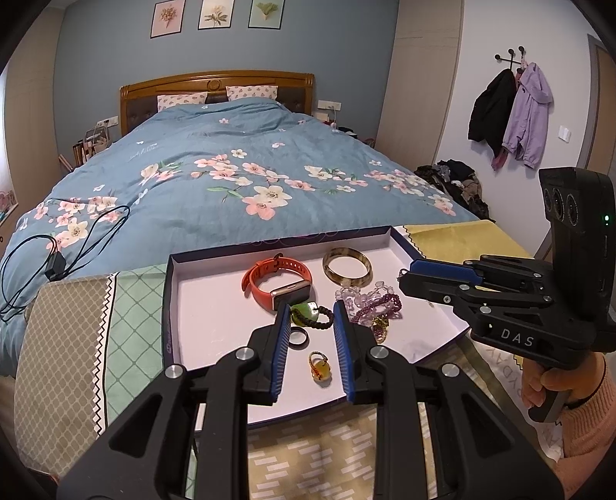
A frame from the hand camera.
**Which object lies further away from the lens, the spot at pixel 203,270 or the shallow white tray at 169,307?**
The spot at pixel 203,270

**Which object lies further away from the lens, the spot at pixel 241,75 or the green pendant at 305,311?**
The spot at pixel 241,75

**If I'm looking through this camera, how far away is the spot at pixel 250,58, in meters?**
Roughly 1.557 m

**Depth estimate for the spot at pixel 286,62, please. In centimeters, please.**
Roughly 168.1 cm

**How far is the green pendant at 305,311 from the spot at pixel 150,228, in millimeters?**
Roughly 412 mm

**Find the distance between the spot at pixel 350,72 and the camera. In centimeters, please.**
Roughly 190.9 cm

